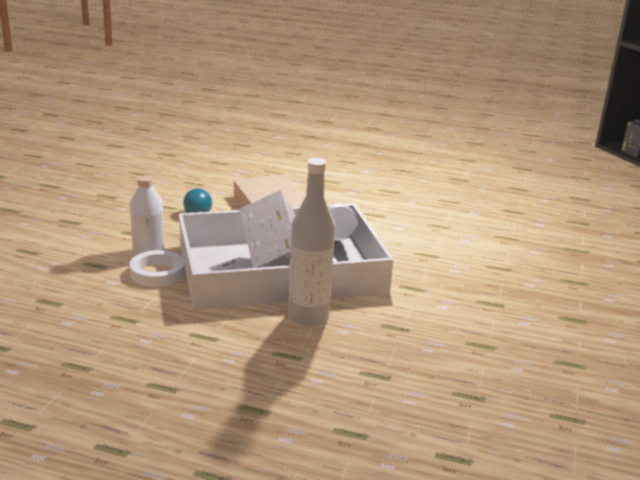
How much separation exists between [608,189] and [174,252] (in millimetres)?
1153

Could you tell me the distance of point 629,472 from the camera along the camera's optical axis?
1.150 m

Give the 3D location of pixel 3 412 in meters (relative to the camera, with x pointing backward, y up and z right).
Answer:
(-1.197, -0.256, -0.469)

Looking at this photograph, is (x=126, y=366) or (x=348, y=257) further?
(x=348, y=257)

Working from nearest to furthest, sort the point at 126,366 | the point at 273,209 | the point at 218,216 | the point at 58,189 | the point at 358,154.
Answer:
the point at 126,366, the point at 273,209, the point at 218,216, the point at 58,189, the point at 358,154

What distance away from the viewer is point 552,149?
7.776 feet

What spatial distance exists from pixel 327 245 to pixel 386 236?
16.82 inches

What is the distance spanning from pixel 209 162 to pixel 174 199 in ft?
0.836

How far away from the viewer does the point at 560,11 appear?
439.9cm

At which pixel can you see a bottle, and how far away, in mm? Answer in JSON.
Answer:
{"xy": [146, 218], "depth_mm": 1592}

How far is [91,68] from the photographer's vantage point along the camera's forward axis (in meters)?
2.898

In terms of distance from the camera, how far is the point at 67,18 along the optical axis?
11.856ft

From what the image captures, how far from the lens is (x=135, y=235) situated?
161.5 cm

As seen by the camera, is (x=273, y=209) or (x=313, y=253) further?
(x=273, y=209)

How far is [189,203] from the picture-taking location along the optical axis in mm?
1793

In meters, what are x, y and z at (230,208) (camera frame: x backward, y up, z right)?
(-1.884, 0.073, -0.209)

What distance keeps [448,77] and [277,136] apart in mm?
970

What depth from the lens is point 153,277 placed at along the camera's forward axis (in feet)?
5.038
